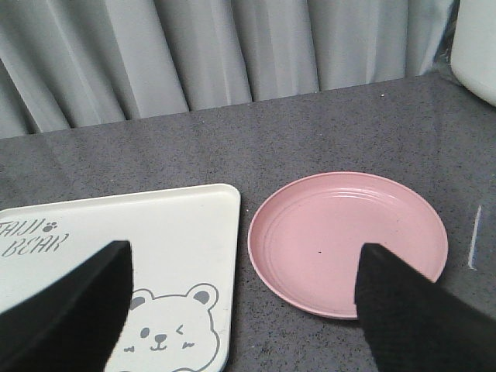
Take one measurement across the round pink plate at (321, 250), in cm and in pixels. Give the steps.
Physical size: about 19.6 cm
Endpoints: (262, 279), (425, 201)
Apparent size = sqrt((425 - 262)^2 + (279 - 201)^2) = 181 px
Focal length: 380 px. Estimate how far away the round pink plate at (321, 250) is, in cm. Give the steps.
Distance from the camera = focal length * physical size / apparent size = 380 * 19.6 / 181 = 41.1 cm
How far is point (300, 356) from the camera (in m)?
0.337
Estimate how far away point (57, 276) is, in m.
0.461
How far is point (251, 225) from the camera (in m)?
0.434
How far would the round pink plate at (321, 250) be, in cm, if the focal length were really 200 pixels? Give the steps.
Distance from the camera = focal length * physical size / apparent size = 200 * 19.6 / 181 = 21.7 cm
